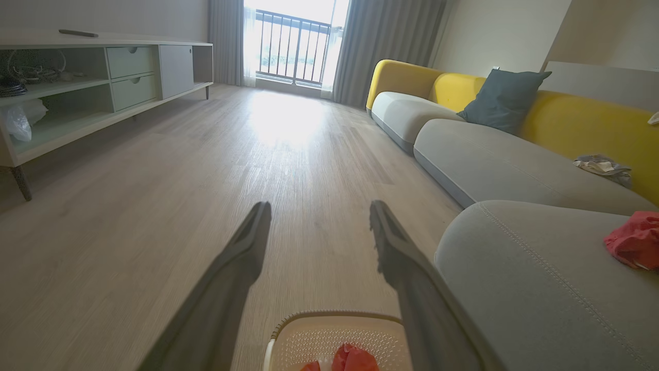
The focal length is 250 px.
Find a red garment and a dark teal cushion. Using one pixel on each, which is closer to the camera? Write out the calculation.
Red garment: pixel (351, 357), depth ≈ 49.9 cm
Dark teal cushion: pixel (497, 110), depth ≈ 164.4 cm
Compare the depths: 49.9 < 164.4
Closer to the camera: red garment
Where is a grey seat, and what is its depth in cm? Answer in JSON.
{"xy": [561, 305], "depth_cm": 38.9}
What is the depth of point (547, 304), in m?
0.41
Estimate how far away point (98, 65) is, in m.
1.04
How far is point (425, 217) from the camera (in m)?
1.18
